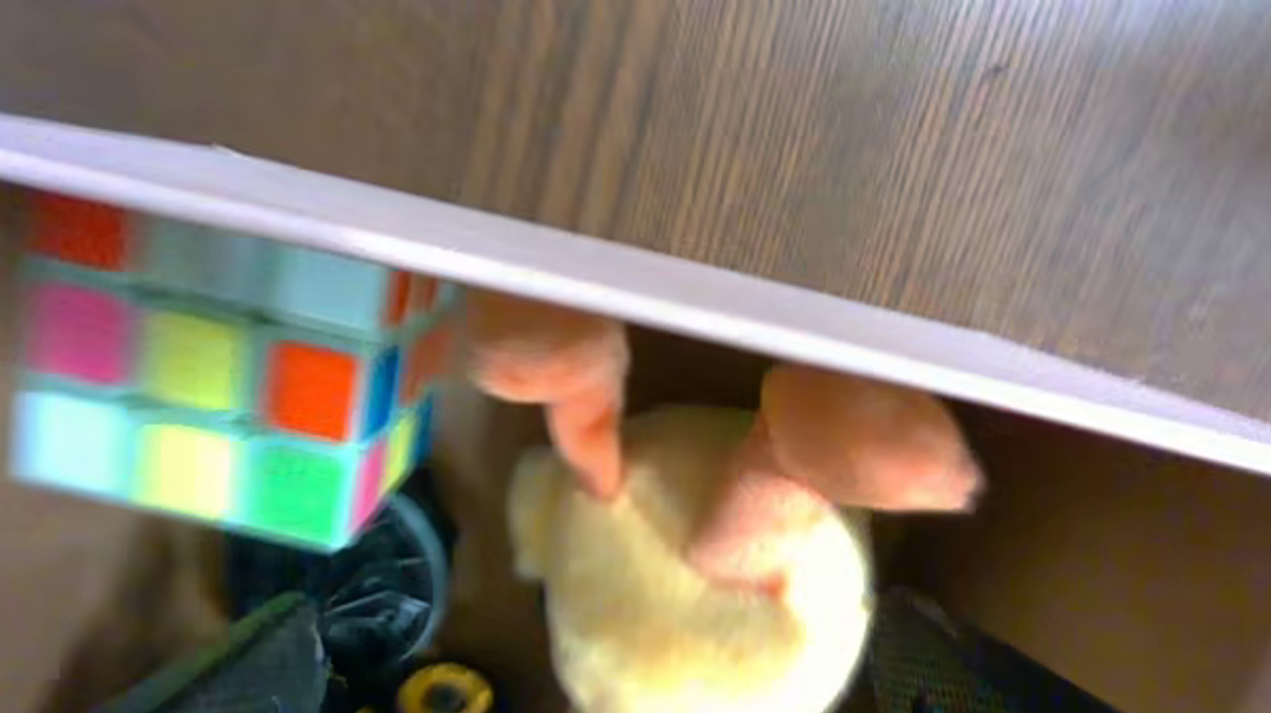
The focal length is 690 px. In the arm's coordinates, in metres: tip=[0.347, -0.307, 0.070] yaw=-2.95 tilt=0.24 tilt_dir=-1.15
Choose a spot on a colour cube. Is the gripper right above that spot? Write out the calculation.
Colour cube: pixel (236, 353)
Where the gripper would land: (608, 551)
Gap right in the image ≈ -0.061 m
Gap up in the image ≈ 0.033 m
Image right, in the arm's axes = (cos(yaw), sin(yaw)) = (cos(-2.95), sin(-2.95)) = (-0.982, -0.190)
Image up, in the arm's axes = (-sin(yaw), cos(yaw)) = (0.190, -0.982)
Move = gap right * image right + gap up * image up = -0.061 * (-0.982, -0.190) + 0.033 * (0.190, -0.982) = (0.066, -0.021) m
Target = tip + move = (0.347, -0.307) + (0.066, -0.021) = (0.413, -0.328) m
Distance to move = sqrt(0.066^2 + (-0.021)^2) = 0.069 m
Lined up (within 0.02 m)? 0.069 >= 0.02, so no
